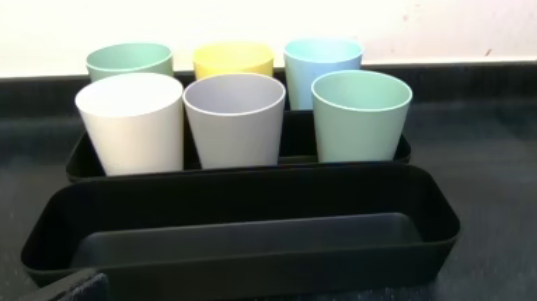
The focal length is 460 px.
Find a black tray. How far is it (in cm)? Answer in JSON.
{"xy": [264, 231], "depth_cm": 33.1}
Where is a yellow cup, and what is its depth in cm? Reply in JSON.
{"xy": [236, 55], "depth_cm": 42.5}
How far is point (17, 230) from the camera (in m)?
0.338
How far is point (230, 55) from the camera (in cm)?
42.5
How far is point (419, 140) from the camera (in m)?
0.457
